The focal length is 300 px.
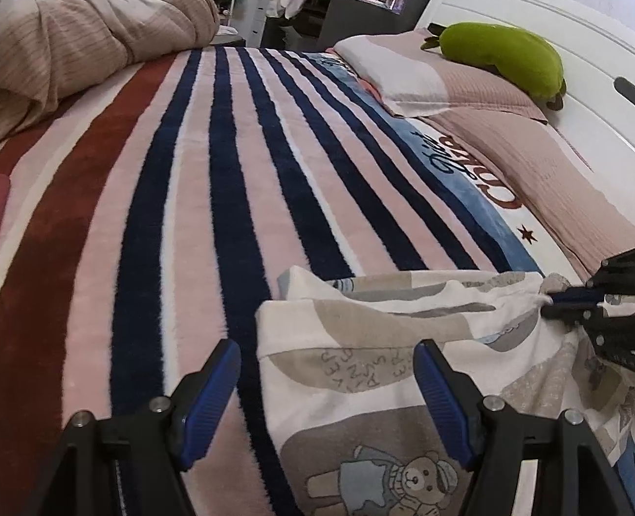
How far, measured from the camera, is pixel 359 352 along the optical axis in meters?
0.144

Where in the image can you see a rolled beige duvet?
(75, 42)

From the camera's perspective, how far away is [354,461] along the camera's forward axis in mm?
109

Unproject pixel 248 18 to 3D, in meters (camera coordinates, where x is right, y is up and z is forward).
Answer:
(-0.600, 2.016, 1.876)

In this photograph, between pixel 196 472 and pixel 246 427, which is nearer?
pixel 196 472

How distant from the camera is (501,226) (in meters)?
0.347

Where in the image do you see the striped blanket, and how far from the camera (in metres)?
(143, 208), 0.215 metres

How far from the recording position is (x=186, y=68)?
52.6 cm

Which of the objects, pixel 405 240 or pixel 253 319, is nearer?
pixel 253 319

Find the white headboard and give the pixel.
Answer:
[619, 101]

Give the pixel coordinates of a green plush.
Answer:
(505,57)

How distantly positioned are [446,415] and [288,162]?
29.2 cm

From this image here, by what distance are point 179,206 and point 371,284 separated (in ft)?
0.545

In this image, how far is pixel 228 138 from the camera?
327 mm

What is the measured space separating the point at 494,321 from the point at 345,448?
14.5 centimetres

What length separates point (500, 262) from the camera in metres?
0.288

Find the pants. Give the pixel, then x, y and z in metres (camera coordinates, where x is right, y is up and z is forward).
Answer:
(369, 404), at (0.024, -0.070, 0.130)

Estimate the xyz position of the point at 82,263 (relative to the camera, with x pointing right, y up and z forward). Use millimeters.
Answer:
(-166, -3, 163)

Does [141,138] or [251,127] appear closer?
[141,138]

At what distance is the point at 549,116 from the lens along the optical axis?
59.5 cm

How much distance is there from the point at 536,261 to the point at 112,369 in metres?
0.442

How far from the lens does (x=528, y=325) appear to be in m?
0.191
